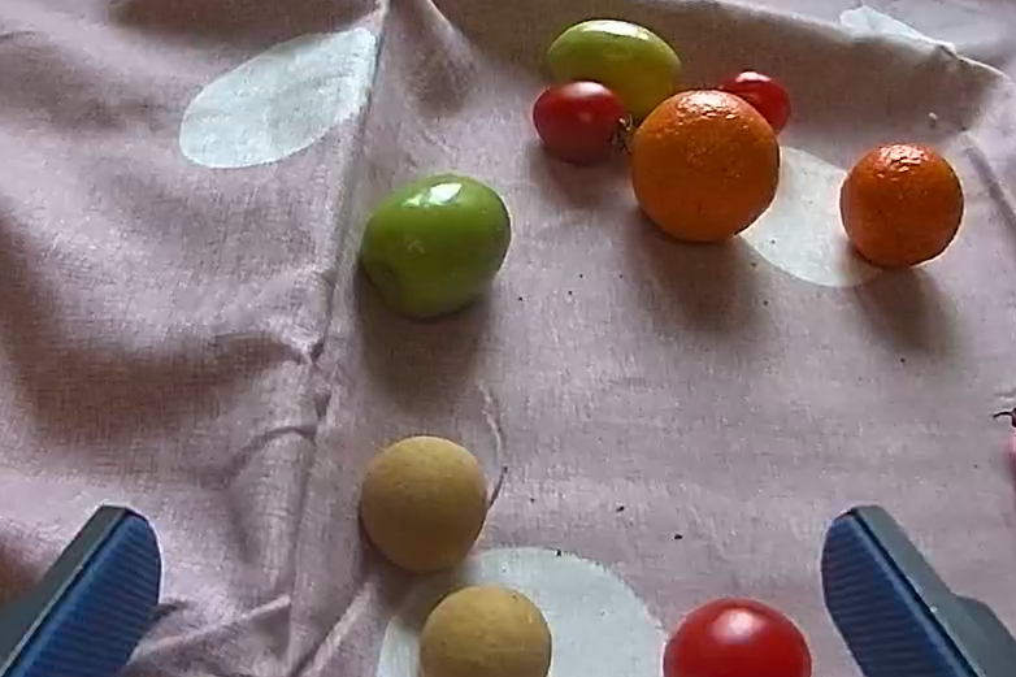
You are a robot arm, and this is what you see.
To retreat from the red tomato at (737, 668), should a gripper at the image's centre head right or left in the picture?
left

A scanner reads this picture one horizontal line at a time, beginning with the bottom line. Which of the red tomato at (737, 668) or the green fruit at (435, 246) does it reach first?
the red tomato

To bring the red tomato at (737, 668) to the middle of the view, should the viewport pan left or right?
right

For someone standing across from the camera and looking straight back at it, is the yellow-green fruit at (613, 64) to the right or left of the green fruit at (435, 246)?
left

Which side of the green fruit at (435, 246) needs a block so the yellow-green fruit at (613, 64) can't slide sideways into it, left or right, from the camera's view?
right

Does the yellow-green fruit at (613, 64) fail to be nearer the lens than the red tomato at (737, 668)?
yes

